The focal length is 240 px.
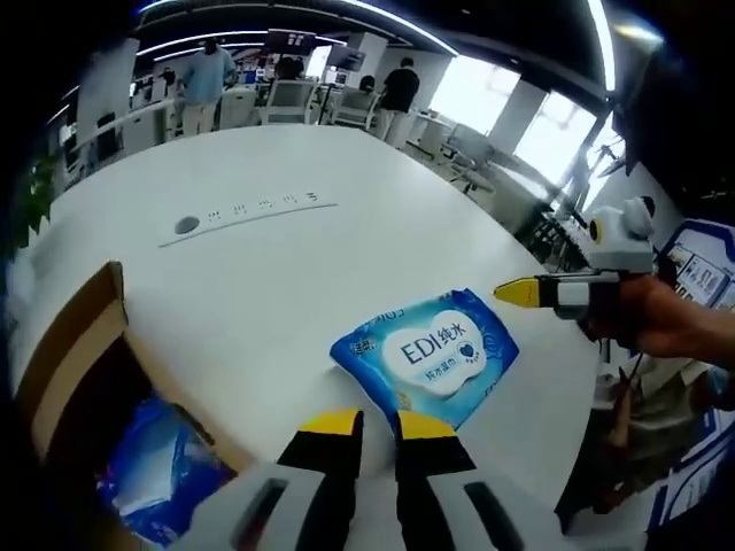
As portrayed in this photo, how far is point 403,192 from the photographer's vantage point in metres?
0.503

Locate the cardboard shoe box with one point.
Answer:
(70, 344)

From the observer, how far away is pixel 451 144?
3.336 meters

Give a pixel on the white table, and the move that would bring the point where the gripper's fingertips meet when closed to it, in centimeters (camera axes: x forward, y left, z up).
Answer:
[288,264], offset (14.7, 10.4, 9.0)

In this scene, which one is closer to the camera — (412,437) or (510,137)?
(412,437)

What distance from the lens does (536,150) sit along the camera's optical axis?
8.818 ft

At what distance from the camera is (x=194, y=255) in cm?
23.1

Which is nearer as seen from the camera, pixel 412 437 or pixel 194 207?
pixel 412 437

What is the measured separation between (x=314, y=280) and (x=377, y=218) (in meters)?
0.184

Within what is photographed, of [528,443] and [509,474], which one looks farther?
[528,443]

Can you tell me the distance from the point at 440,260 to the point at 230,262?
30.4cm

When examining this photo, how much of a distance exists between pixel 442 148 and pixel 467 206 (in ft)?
12.039

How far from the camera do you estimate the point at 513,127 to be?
9.038 feet

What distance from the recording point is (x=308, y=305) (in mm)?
245

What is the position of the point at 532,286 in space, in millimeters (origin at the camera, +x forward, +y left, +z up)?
(170, -126, 10)

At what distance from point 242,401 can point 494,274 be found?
0.426 m

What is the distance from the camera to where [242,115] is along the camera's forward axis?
1677mm

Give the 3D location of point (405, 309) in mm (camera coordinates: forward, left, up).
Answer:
(231, -26, -11)

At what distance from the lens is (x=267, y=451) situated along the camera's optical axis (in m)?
0.146
